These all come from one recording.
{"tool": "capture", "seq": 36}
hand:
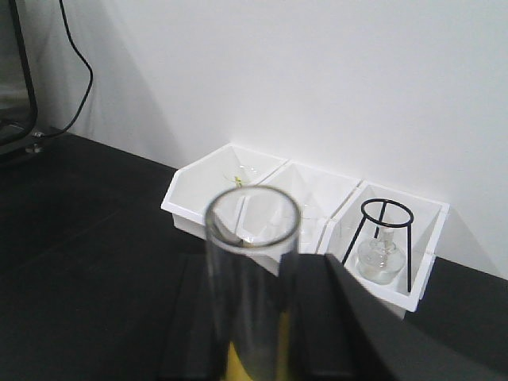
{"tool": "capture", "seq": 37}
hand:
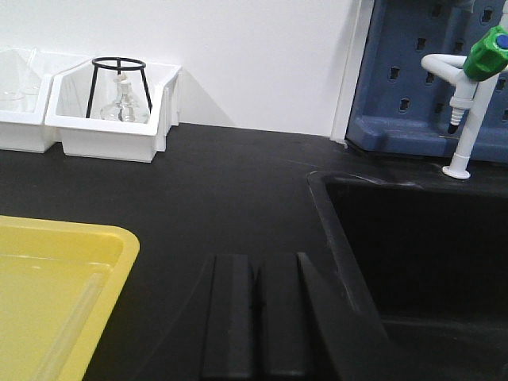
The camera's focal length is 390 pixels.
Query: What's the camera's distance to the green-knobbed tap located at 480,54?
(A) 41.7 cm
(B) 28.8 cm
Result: A
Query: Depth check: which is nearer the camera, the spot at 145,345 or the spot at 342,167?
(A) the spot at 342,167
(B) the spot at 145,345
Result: B
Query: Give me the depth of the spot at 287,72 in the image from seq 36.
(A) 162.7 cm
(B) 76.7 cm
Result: B
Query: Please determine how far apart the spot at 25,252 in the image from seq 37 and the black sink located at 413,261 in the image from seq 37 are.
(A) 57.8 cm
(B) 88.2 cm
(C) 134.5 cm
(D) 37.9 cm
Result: A
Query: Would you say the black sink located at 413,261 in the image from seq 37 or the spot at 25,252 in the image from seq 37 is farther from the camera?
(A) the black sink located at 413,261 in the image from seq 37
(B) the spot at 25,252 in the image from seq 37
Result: A
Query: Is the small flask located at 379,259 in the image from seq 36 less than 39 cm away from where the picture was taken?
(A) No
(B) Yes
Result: A
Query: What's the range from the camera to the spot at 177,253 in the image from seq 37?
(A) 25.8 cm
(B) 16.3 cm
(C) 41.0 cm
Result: C
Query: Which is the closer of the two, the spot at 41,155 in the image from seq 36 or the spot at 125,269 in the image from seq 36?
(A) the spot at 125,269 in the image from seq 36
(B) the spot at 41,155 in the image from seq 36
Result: A
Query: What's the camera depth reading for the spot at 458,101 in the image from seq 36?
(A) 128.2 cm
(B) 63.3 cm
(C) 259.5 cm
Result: B
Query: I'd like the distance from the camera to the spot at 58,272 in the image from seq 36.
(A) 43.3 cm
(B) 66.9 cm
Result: B
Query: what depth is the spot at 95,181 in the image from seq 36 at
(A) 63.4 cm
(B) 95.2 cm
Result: B
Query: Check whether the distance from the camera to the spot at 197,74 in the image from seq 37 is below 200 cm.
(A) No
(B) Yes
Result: B
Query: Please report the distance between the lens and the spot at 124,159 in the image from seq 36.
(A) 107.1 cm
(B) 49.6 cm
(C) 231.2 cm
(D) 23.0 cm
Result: A
